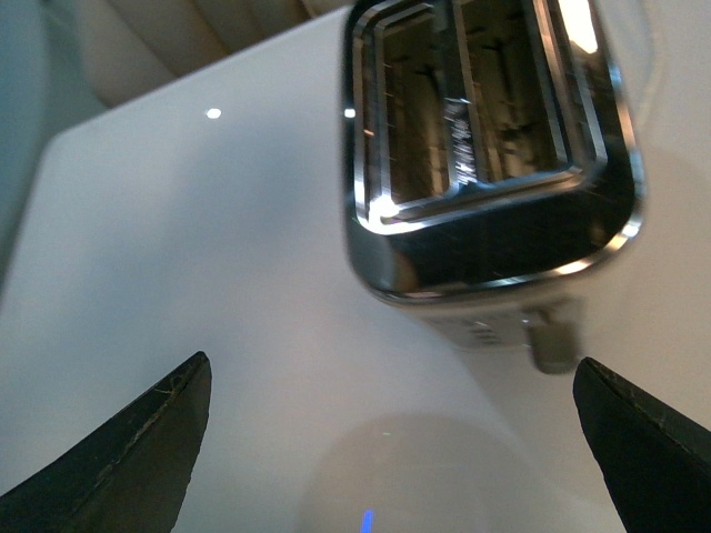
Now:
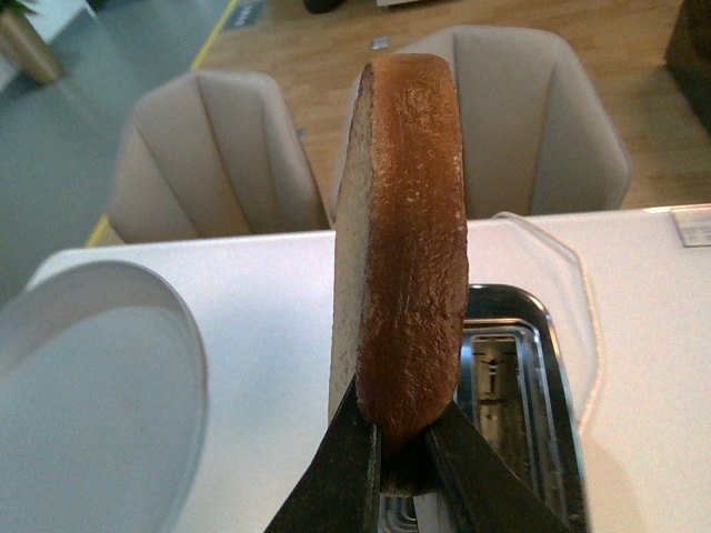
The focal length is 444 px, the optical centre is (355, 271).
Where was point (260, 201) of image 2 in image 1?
[237, 30]
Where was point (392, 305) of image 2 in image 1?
moved
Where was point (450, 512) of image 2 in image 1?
on the gripper
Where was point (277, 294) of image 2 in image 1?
[264, 106]
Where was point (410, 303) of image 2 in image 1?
moved
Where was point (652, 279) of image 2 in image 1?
out of view
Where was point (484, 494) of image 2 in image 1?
on the gripper
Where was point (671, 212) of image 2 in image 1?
out of view
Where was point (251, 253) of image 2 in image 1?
[231, 75]
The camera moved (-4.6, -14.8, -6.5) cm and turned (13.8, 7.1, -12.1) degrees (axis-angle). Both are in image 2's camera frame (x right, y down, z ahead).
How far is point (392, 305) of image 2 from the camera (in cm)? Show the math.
Match in image 1: it moved, so can't triangulate
Depth by eye ≈ 7.8 cm
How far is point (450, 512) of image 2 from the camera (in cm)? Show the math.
Match in image 1: it moves with the camera, so can't triangulate
Depth by eye ≈ 6.3 cm
